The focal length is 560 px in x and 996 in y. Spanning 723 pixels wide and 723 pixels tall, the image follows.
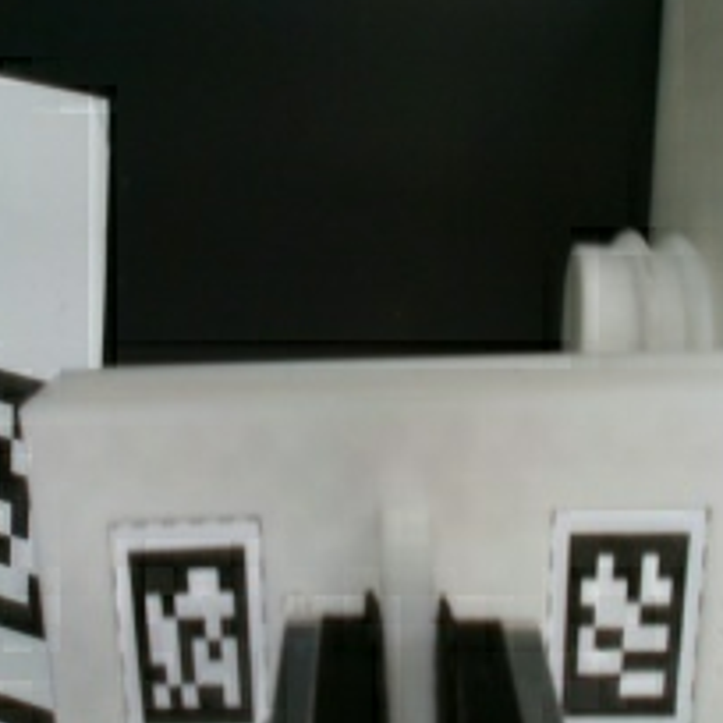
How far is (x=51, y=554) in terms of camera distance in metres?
0.113

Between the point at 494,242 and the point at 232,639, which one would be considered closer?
the point at 232,639

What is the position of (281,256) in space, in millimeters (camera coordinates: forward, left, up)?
(163, 23, 17)

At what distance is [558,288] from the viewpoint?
0.153 m

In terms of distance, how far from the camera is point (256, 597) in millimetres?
112

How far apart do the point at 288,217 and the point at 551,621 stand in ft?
0.308

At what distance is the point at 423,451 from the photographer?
0.348ft

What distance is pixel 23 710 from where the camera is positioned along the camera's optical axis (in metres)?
0.186

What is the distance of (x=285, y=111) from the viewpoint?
160 mm

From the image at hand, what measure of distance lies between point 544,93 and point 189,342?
0.109 m

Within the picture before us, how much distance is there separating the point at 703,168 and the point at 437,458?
0.219 ft

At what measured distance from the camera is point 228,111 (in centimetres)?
16.2

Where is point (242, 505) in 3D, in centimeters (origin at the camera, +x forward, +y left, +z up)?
(11.0, 2.3, -1.6)

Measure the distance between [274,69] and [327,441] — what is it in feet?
0.256

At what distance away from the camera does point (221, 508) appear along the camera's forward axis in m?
0.110

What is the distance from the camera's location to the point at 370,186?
0.158m

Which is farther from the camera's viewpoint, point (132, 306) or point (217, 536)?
point (132, 306)

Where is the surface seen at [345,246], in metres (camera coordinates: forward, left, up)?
(0.160, 0.005, 0.019)

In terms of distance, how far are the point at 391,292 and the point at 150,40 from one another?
0.080 meters
